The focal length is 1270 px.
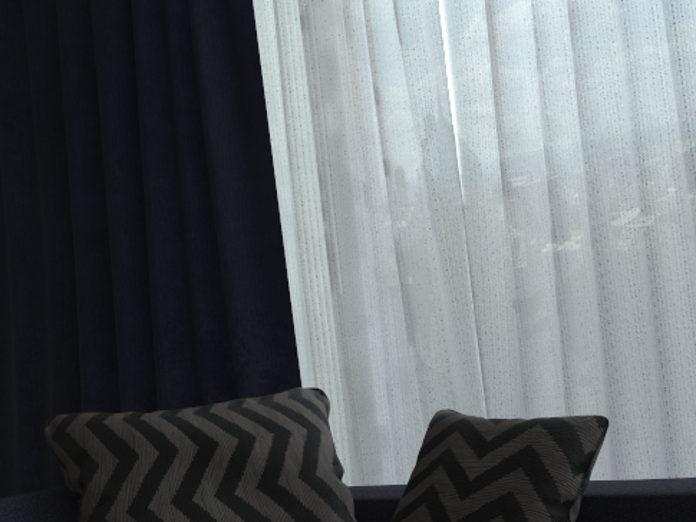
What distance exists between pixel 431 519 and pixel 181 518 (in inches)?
18.7

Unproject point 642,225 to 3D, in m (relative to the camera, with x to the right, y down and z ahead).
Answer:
(0.68, -0.08, 2.88)

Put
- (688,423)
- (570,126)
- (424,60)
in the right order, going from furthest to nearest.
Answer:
(424,60)
(570,126)
(688,423)

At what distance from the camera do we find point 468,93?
3201 millimetres

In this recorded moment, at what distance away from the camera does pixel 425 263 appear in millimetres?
3334

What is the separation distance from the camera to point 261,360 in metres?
3.64

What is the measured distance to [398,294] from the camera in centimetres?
341

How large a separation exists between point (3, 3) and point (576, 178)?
230 cm

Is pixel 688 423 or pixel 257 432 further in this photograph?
pixel 688 423

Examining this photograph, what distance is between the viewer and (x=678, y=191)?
113 inches

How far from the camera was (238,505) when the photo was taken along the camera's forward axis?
2450 millimetres

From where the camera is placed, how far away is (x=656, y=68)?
9.48 ft

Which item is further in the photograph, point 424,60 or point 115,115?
point 115,115

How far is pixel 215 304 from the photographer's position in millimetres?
3794

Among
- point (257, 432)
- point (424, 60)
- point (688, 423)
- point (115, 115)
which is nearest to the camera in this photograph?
point (257, 432)

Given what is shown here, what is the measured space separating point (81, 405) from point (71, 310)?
311 mm

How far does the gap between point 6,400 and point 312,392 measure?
81.3 inches

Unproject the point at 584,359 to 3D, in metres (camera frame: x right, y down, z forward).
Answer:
(0.57, 0.24, 3.02)

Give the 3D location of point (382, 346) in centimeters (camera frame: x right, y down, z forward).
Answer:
(9, 23, 340)

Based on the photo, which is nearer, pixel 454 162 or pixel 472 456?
pixel 472 456

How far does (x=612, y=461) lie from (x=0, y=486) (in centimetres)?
242

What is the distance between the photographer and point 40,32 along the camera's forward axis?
427cm

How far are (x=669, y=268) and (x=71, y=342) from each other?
7.06 ft
